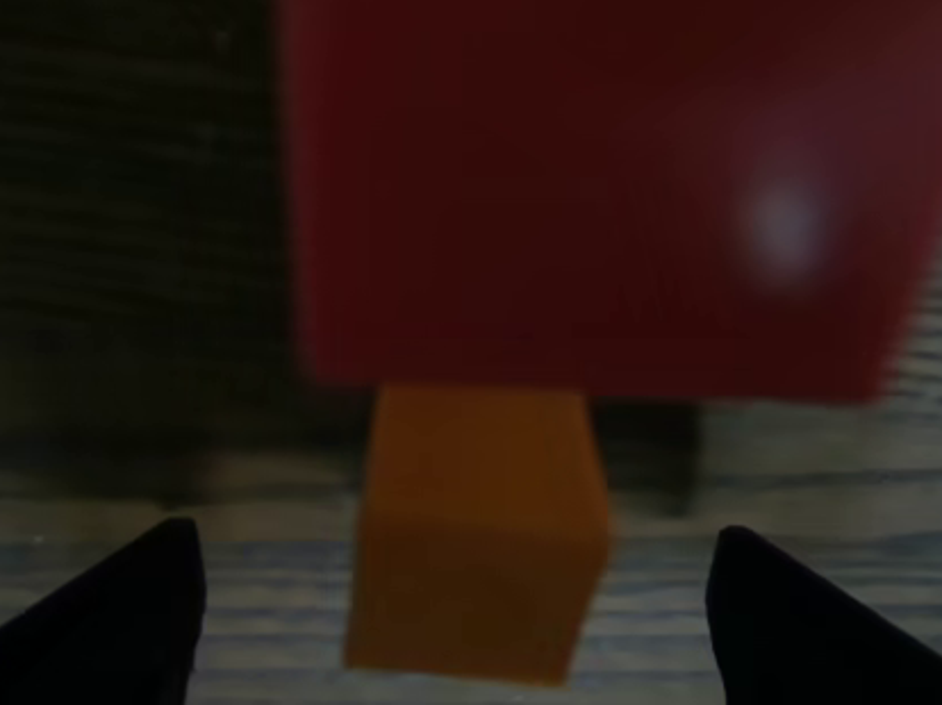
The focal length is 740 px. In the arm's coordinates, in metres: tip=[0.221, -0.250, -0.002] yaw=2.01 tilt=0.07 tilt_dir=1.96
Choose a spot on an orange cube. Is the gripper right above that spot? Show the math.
Orange cube: pixel (481, 528)
Where the gripper would land: (447, 570)
Gap right in the image ≈ 0.003 m
Gap up in the image ≈ 0.022 m
Image right, in the arm's axes = (cos(yaw), sin(yaw)) = (cos(2.01), sin(2.01)) = (-0.425, 0.905)
Image up, in the arm's axes = (-sin(yaw), cos(yaw)) = (-0.905, -0.425)
Move = gap right * image right + gap up * image up = 0.003 * (-0.425, 0.905) + 0.022 * (-0.905, -0.425) = (-0.021, -0.007) m
Target = tip + move = (0.221, -0.250) + (-0.021, -0.007) = (0.200, -0.257) m
Distance to move = sqrt((-0.021)^2 + (-0.007)^2) = 0.022 m
Lined up (within 0.02 m)? 0.022 >= 0.02, so no
